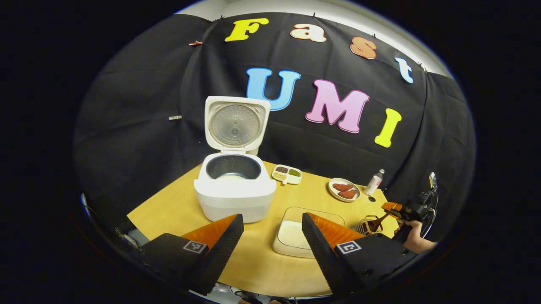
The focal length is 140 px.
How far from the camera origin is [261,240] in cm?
34.1

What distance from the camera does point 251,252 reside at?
29.1cm

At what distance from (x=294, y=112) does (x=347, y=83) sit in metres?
0.399

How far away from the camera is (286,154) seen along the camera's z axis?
877 mm

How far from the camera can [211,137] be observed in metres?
0.497

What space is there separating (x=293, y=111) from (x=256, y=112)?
0.355m

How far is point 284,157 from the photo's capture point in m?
0.888

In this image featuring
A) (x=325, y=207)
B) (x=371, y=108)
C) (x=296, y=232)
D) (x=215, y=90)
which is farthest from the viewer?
(x=215, y=90)

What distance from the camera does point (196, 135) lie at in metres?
0.917

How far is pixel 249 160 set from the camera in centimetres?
54.5

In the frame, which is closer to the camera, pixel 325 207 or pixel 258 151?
pixel 325 207

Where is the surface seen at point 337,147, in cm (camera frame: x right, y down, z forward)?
(42.1, -5.4, 77.4)

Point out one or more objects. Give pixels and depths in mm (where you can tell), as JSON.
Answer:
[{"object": "wire chopstick holder", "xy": [367, 226]}, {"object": "white rice cooker", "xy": [234, 196], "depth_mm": 301}]

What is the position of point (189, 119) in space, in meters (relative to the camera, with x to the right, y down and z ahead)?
(-0.607, -0.298, 0.853)

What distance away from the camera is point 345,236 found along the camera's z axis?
0.258 feet

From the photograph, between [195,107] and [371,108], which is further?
[195,107]

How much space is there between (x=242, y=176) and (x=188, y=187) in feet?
0.835

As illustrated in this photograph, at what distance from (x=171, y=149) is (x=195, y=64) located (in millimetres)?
768
